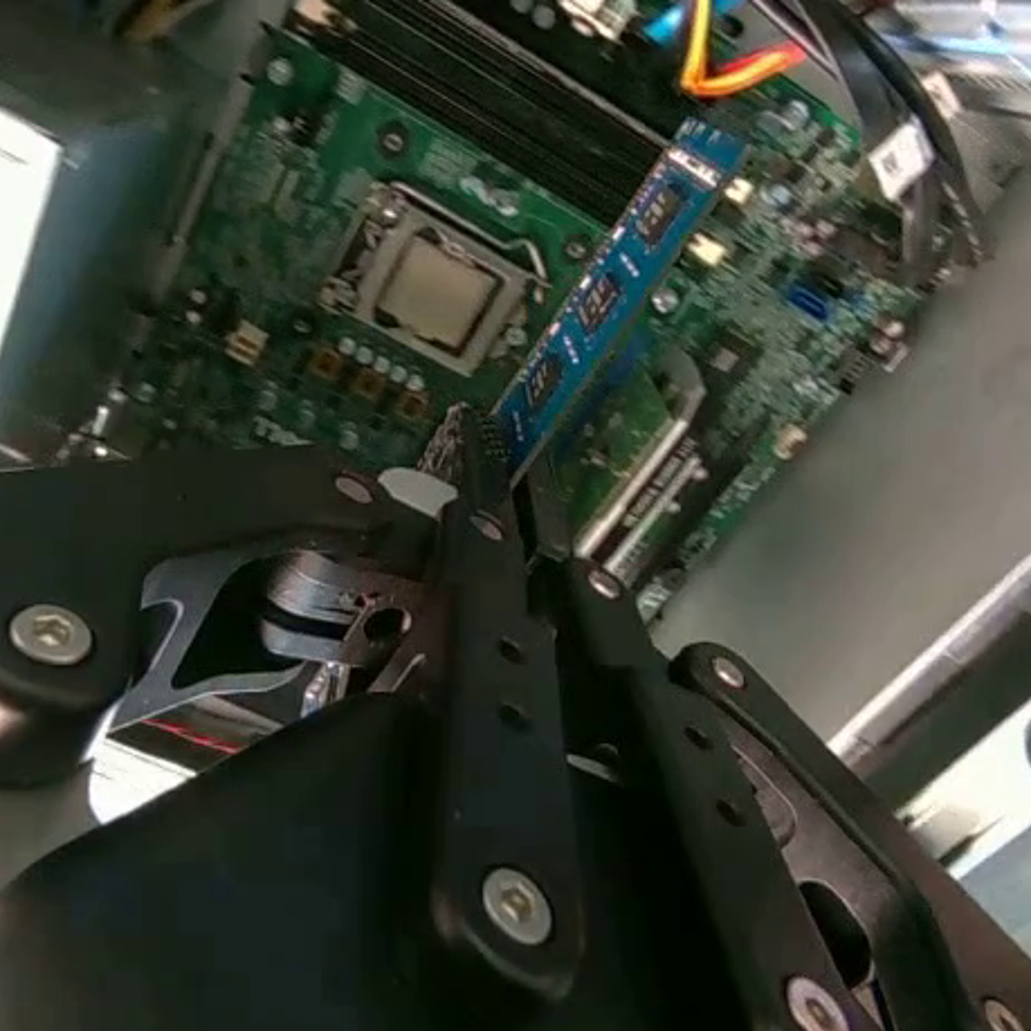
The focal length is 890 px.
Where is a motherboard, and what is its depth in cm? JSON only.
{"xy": [396, 259], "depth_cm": 32.4}
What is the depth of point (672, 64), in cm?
28.2
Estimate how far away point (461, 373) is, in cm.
34.5
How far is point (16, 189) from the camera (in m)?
0.18
